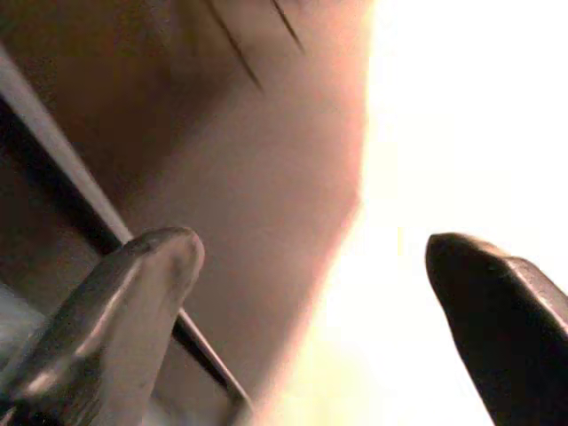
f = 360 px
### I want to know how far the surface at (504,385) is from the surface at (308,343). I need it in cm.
Approx. 79 cm

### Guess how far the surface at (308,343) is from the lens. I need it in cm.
Approx. 81 cm

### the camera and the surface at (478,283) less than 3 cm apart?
Nope

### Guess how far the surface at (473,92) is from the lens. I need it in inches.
Approx. 31 in

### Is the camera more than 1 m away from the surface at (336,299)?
Nope

